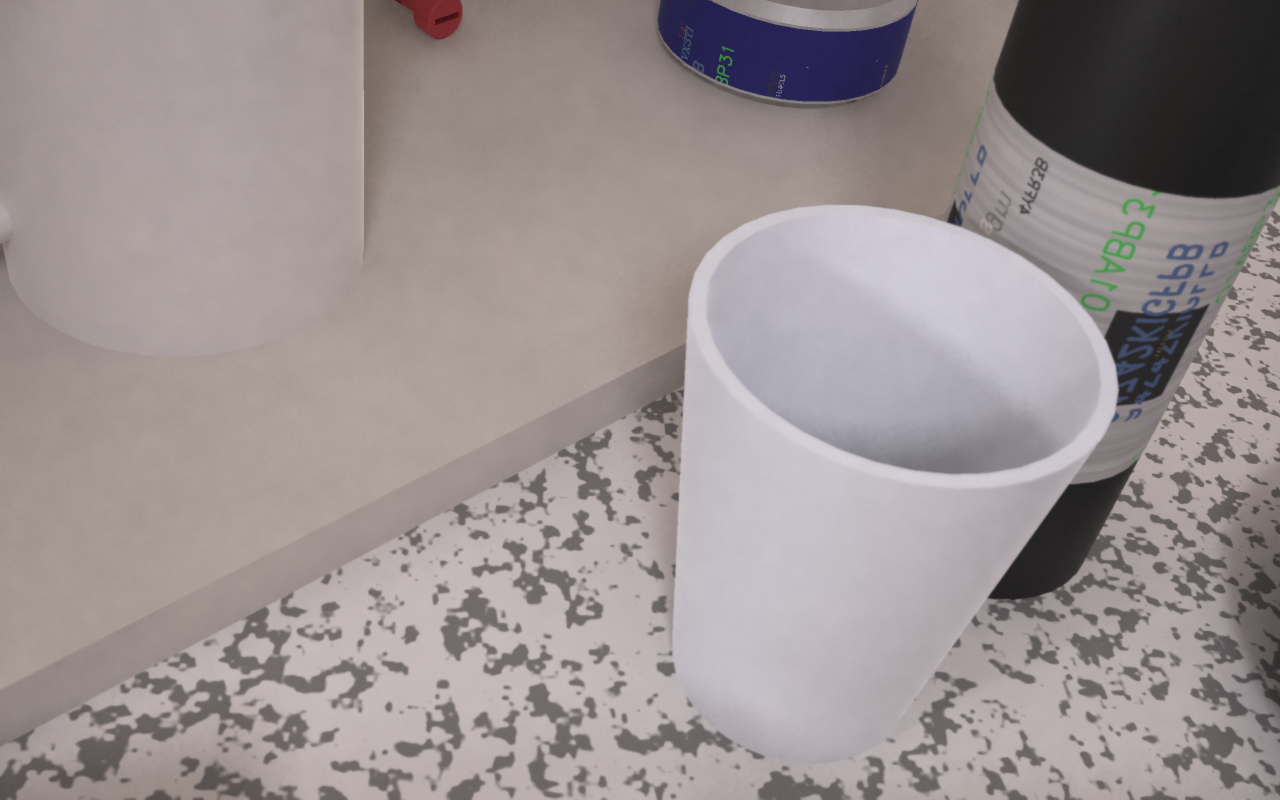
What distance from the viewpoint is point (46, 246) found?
309mm

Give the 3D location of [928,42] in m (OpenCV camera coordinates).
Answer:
(0.105, -0.130, 0.499)

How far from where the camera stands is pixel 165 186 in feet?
0.963

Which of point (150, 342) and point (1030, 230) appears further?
point (150, 342)

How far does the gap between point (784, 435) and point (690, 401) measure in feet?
0.099

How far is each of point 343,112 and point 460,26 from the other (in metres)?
0.158

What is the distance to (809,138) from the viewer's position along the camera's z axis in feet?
1.438

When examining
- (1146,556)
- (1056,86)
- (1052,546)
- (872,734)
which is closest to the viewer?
(1056,86)

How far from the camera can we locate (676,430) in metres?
0.354

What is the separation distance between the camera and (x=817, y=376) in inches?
11.34

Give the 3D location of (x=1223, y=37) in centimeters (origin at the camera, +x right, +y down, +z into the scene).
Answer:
(9.8, -6.1, 23.0)

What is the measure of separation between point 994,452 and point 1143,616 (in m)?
0.085

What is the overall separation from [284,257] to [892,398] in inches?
5.66

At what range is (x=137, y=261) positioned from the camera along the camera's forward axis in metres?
0.306

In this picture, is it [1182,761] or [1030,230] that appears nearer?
[1030,230]

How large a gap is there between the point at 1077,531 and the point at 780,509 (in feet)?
0.379

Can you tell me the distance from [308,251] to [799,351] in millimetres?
122

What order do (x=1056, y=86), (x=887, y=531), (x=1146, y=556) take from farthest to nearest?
(x=1146, y=556), (x=1056, y=86), (x=887, y=531)

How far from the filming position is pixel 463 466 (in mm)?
317

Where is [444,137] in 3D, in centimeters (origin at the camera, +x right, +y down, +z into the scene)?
(-5.8, -7.9, 41.1)

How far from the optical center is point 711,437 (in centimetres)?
23.5

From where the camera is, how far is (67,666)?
0.263m

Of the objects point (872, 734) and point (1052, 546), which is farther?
point (1052, 546)
